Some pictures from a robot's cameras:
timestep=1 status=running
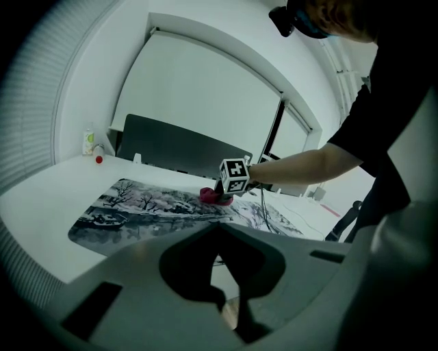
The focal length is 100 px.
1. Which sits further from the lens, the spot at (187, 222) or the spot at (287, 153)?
the spot at (287, 153)
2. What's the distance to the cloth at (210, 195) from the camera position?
about 39.7 centimetres
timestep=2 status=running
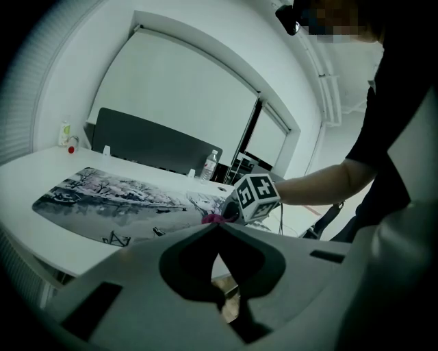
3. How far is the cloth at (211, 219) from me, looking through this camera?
about 29.9 centimetres
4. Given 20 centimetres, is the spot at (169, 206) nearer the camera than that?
no
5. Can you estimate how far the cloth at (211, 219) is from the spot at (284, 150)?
about 160.6 centimetres
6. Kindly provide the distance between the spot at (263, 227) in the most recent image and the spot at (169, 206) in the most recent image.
about 40.9 centimetres
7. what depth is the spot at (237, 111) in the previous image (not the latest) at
about 74.9 centimetres
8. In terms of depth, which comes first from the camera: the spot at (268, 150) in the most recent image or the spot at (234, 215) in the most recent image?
the spot at (234, 215) in the most recent image
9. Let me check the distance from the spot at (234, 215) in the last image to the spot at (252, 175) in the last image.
about 15.6 centimetres
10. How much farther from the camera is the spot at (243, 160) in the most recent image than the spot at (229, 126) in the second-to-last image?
41.2 centimetres
